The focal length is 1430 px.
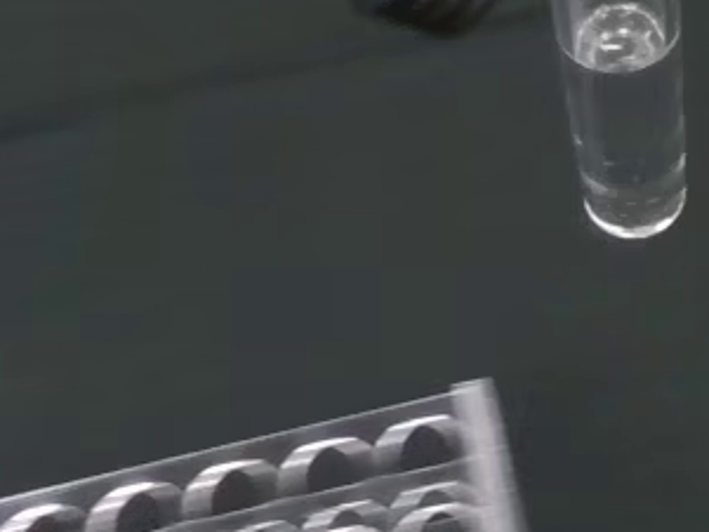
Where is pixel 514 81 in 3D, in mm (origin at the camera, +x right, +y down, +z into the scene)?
(58, -67, 518)

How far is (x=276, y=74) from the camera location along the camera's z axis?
53.8 centimetres

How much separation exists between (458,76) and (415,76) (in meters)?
0.016

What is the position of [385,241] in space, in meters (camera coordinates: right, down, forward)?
(0.010, -0.008, 0.484)

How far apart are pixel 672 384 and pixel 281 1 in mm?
226

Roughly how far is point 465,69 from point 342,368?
5.25 inches

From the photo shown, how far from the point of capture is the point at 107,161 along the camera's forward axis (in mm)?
523

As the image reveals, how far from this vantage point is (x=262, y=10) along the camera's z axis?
560 mm

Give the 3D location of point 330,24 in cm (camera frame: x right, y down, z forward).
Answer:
(-0.9, -9.3, 55.0)

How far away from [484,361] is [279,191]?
0.336 feet

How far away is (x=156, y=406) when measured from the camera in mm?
459

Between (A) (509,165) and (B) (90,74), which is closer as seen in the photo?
(A) (509,165)

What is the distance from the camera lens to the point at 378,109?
0.520 meters

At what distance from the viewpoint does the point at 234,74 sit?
54.1cm

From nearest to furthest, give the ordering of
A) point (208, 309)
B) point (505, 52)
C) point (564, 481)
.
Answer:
point (564, 481) → point (208, 309) → point (505, 52)

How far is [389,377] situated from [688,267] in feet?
0.337

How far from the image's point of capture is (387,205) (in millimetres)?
493

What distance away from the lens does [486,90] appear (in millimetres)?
518

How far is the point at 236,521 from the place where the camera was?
419mm

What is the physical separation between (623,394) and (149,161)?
19.3cm

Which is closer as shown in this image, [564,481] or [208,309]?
[564,481]

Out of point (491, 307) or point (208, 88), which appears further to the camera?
point (208, 88)

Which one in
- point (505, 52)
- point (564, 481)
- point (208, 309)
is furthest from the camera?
point (505, 52)
